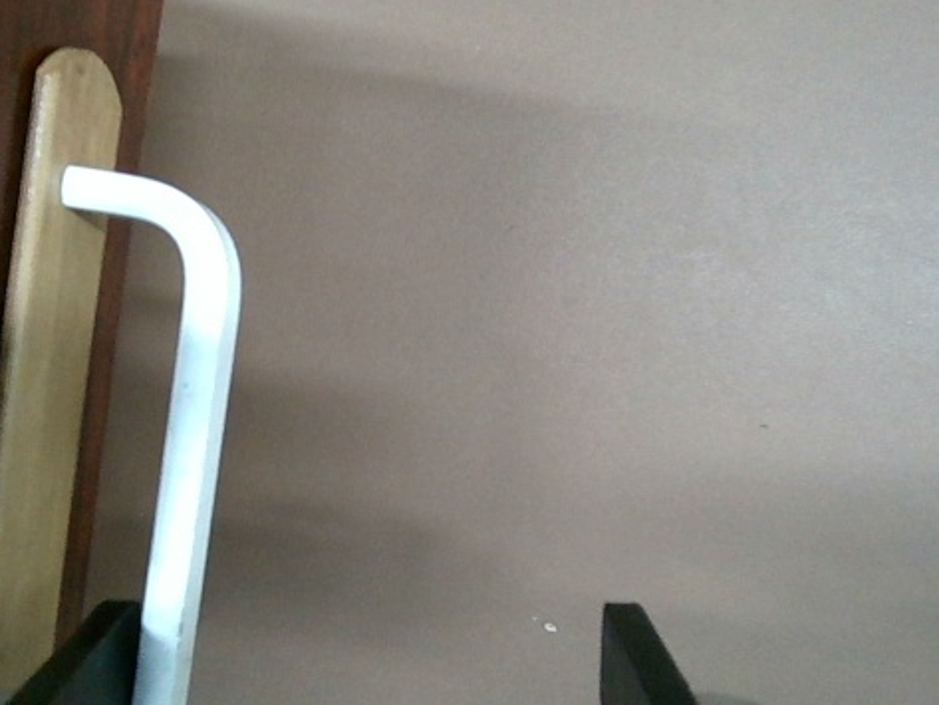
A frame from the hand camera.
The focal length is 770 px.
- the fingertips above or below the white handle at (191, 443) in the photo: below
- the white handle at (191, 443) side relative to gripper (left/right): left
